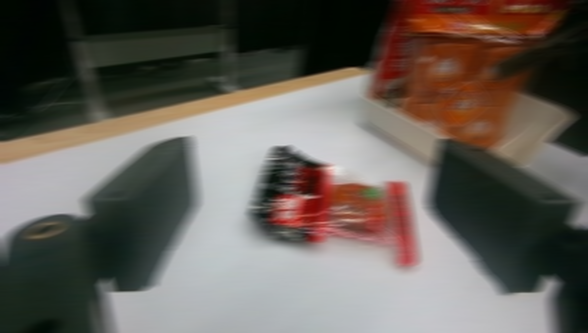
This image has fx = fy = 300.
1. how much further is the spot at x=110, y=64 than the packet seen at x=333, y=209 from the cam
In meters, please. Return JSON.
{"value_m": 1.20}
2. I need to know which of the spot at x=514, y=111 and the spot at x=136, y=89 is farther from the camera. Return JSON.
{"value": "spot at x=136, y=89"}
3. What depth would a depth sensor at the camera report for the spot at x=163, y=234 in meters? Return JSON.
{"value_m": 0.08}
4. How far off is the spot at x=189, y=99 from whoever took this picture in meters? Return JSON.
{"value_m": 1.83}
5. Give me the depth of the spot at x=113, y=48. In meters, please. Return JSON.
{"value_m": 1.46}
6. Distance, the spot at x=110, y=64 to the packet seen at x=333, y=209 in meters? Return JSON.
{"value_m": 1.63}
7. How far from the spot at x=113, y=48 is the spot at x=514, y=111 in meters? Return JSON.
{"value_m": 1.66}
